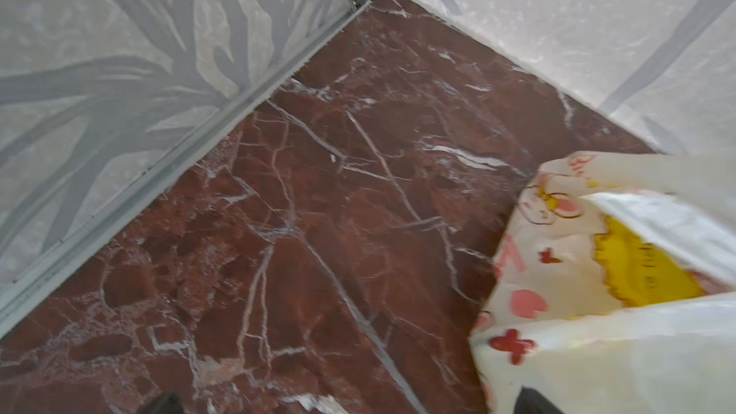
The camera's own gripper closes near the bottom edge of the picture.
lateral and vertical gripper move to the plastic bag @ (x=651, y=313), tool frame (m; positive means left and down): [-0.160, 0.030]
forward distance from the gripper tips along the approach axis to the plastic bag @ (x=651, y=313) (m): 0.071
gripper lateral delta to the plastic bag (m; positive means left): -0.160
